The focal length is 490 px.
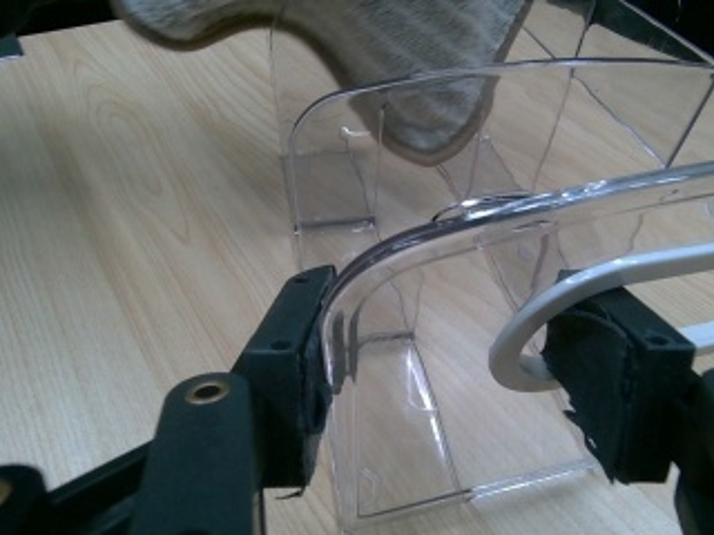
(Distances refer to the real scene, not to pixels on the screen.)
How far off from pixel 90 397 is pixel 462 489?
156 millimetres

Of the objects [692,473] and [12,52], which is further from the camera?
[12,52]

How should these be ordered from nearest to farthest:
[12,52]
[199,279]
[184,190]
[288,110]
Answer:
[199,279], [184,190], [288,110], [12,52]

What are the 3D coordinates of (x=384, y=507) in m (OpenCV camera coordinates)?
(0.011, 0.088, 0.177)

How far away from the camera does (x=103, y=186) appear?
30.6 cm

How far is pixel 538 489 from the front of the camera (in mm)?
179

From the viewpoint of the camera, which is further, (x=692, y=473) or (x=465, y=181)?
(x=465, y=181)

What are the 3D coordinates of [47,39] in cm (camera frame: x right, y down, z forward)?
(-26.3, -19.6, 44.0)

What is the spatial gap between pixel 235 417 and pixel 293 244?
0.208m

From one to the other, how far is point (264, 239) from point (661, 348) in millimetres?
228

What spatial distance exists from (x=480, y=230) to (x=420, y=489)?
138mm

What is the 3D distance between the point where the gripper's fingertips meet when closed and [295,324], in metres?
0.041

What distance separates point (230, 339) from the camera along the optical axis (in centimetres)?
22.8

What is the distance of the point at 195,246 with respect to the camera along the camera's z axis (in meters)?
0.270

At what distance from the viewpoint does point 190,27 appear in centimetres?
19.2

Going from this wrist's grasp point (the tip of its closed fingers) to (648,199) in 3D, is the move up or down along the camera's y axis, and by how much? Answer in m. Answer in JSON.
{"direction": "up", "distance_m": 0.018}

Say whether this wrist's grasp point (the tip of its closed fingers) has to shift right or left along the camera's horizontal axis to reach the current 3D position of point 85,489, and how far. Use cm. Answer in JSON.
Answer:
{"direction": "left", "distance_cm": 5.5}

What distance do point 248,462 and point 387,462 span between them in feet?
0.469

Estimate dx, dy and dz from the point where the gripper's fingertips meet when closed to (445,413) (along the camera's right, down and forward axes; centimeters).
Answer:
(1.8, 5.5, 9.0)

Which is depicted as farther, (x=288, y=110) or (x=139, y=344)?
(x=288, y=110)

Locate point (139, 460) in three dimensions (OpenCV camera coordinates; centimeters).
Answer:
(-3.0, 2.7, 7.1)

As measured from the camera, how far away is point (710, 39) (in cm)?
157.9

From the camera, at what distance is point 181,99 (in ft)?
1.232

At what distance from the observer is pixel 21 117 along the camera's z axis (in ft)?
1.171

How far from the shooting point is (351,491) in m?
0.180

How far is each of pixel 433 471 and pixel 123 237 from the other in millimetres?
203

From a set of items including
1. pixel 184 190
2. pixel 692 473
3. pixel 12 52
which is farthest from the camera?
pixel 12 52
